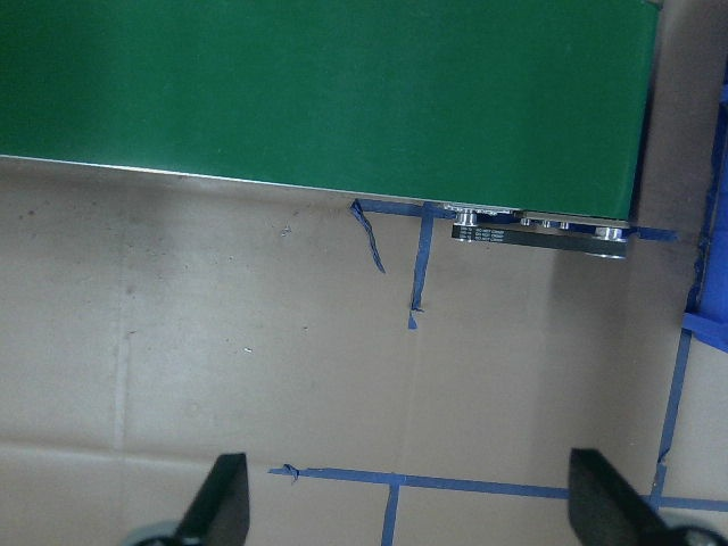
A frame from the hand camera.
The distance between the lens and the spot at pixel column 121, row 332 is 17.9 inches.
The direct distance between the spot at pixel column 216, row 513 and the spot at pixel column 190, row 67 works out to 12.8 inches.
From the viewpoint of this photo, the spot at pixel column 476, row 61 is 14.4 inches away.
